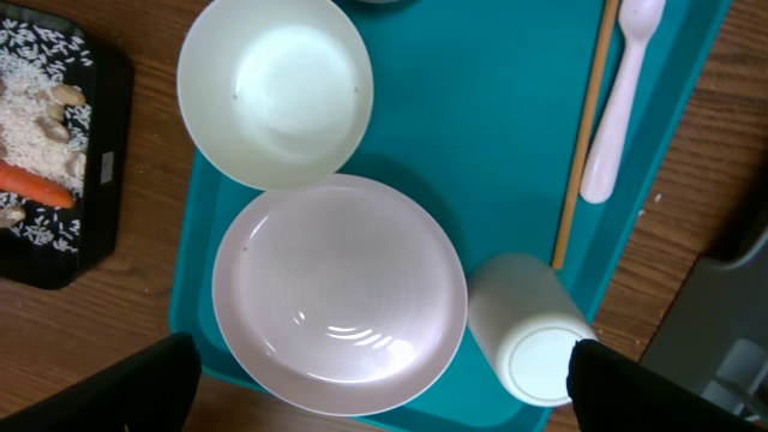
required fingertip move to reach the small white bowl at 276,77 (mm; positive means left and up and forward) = [+75, +41, +213]
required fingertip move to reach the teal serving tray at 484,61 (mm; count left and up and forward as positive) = [-66, +51, +208]
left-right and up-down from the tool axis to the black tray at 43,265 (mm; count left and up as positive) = [+272, -98]
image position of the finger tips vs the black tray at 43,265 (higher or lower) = lower
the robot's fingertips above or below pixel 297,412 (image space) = above
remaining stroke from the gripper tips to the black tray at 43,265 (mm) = 187
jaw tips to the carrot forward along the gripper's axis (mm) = 196
